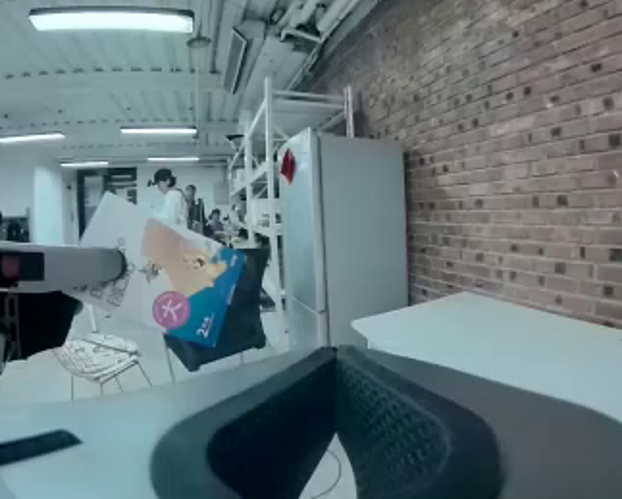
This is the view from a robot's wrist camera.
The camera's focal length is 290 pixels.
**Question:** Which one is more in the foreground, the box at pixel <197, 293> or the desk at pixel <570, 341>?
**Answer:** the box

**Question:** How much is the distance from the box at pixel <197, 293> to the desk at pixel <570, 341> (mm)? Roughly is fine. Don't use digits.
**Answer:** nine hundred seventy millimetres

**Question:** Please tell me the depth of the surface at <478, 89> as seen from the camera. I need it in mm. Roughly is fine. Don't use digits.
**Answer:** one thousand eight millimetres

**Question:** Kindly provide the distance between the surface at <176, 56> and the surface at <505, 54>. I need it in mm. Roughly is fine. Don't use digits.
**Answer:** three thousand four hundred nineteen millimetres

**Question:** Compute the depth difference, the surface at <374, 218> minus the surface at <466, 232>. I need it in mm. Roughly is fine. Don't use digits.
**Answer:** two hundred twenty millimetres

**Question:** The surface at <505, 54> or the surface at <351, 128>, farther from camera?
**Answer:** the surface at <351, 128>

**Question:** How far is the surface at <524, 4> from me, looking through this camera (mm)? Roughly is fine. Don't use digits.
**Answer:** seven hundred two millimetres

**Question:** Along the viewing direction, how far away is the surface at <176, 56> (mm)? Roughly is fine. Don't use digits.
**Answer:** two thousand eight hundred thirty-two millimetres

